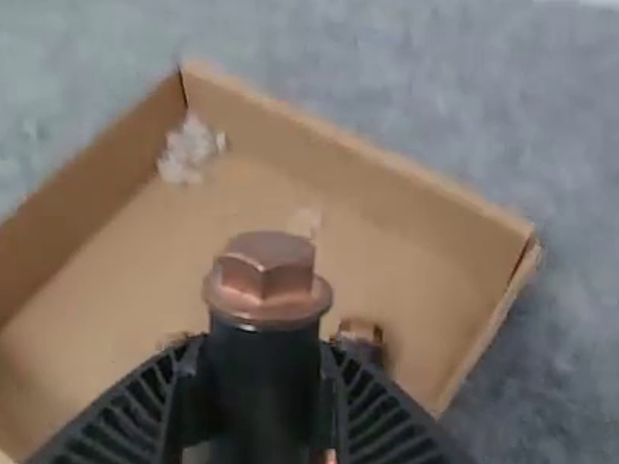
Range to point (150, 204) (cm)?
Point (150, 204) sits about 29.0 cm away.

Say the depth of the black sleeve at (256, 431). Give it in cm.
That's 11.4 cm.

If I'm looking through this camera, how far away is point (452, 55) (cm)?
33.3 cm, roughly.

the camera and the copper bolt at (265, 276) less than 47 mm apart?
no

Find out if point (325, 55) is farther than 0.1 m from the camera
yes

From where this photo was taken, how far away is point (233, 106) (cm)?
It's roughly 27.2 cm from the lens.

